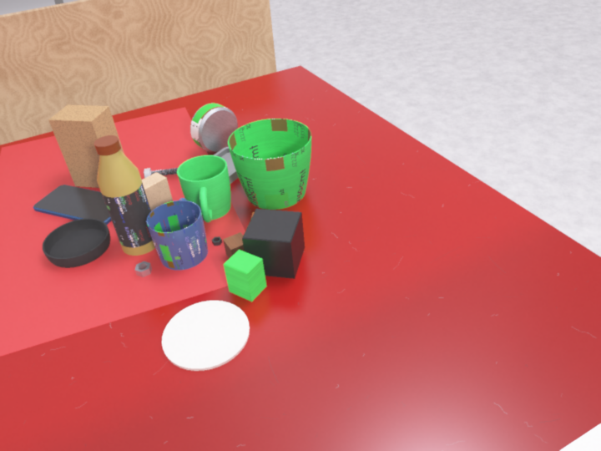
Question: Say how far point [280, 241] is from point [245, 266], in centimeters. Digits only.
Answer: 5.3

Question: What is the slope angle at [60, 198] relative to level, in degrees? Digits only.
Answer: 0

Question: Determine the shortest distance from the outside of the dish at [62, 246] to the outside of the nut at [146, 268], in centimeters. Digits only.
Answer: 6.9

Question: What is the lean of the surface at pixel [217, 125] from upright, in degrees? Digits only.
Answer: 0

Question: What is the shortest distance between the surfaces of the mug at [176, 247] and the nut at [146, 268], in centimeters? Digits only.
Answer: 1.4

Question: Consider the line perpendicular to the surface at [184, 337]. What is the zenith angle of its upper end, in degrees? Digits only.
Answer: 0

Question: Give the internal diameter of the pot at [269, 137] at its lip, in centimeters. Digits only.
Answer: 12.4

